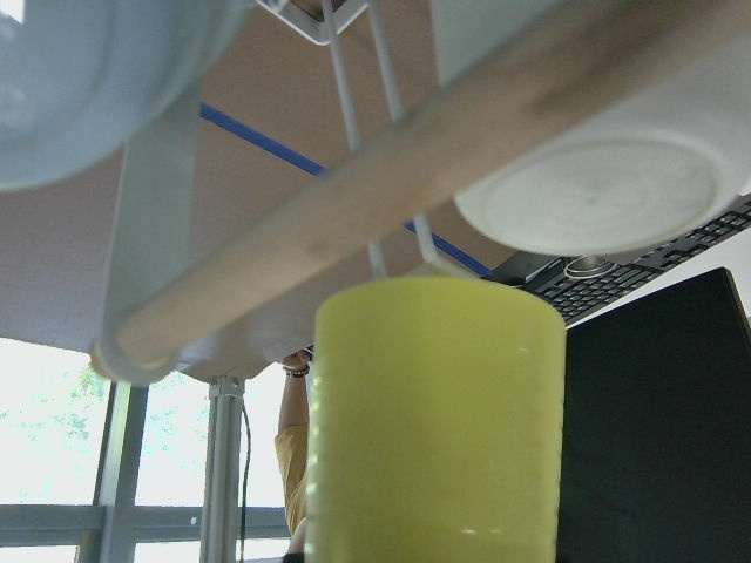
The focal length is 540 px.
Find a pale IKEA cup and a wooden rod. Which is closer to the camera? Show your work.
Pale IKEA cup: pixel (437, 409), depth ≈ 11.0 cm
Wooden rod: pixel (595, 52), depth ≈ 5.6 cm
Depths: 5.6 < 11.0
Answer: wooden rod
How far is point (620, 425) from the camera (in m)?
0.462
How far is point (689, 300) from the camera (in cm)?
44.1
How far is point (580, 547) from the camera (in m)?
0.463
